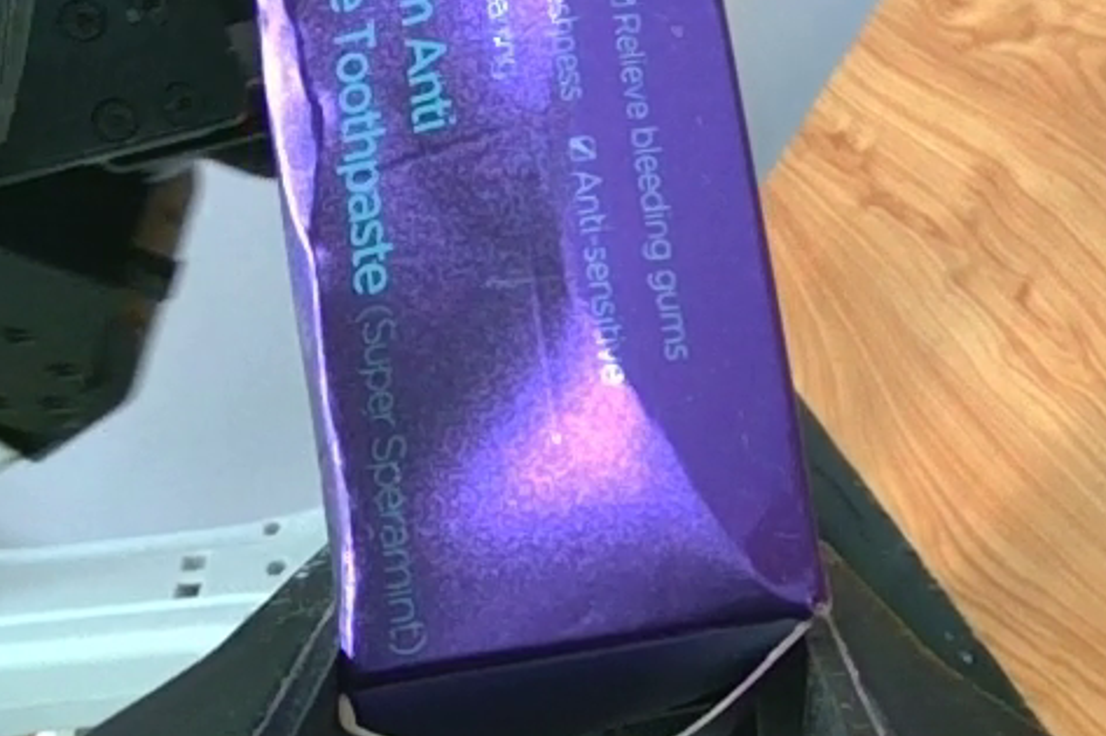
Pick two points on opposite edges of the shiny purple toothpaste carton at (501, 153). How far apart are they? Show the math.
True size ≈ 3.7 cm
Opposite edges: (284, 189), (741, 115)
Size in the image = √((741 - 284)² + (189 - 115)²) = 463 px
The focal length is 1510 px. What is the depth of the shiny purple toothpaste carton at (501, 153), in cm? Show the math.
Distance from the camera = focal length · true size / size in the image = 1510 · 3.7 / 463 = 12.1 cm
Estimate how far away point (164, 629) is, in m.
0.47
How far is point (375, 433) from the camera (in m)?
0.12
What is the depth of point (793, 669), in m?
0.11
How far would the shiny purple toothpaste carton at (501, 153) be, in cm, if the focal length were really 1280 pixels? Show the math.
Distance from the camera = focal length · true size / size in the image = 1280 · 3.7 / 463 = 10.2 cm
